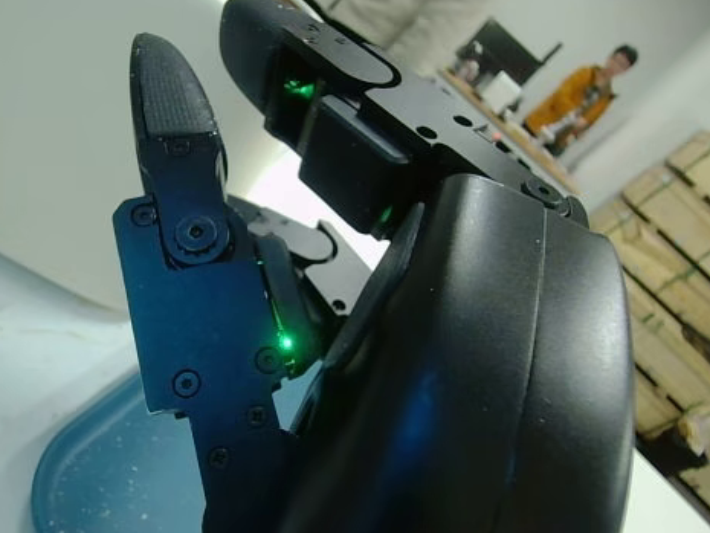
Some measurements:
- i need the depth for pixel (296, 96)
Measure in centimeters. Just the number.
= 10.3
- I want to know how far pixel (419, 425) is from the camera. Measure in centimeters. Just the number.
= 5.2
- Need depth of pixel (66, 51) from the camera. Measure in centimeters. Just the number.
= 16.1
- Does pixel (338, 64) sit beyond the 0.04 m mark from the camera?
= yes
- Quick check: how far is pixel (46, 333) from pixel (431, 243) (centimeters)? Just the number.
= 20.7
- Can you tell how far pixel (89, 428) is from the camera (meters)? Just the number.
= 0.185
